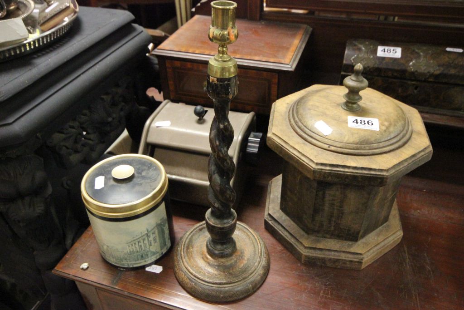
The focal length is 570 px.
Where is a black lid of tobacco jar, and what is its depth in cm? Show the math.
Position in the image: (124, 185)
Endpoints: (82, 194), (166, 176)
Apparent size = √((166 - 82)² + (194 - 176)²) = 86 px
Physical size ≈ 10.9 cm
Distance from the camera = focal length · physical size / apparent size = 570 · 10.9 / 86 = 72.2 cm
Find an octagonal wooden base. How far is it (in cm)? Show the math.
Position in the image: (327, 245)
Endpoints: (264, 223), (387, 251)
Apparent size = √((387 - 264)² + (251 - 223)²) = 126 px
Physical size ≈ 17.0 cm
Distance from the camera = focal length · physical size / apparent size = 570 · 17.0 / 126 = 76.9 cm
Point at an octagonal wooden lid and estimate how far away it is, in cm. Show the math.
Position in the image: (350, 119)
Endpoints: (289, 110), (411, 128)
Apparent size = √((411 - 289)² + (128 - 110)²) = 123 px
Physical size ≈ 15.4 cm
Distance from the camera = focal length · physical size / apparent size = 570 · 15.4 / 123 = 71.4 cm
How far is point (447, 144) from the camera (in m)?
0.97
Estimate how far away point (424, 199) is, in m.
0.87
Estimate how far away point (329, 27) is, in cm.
95.5
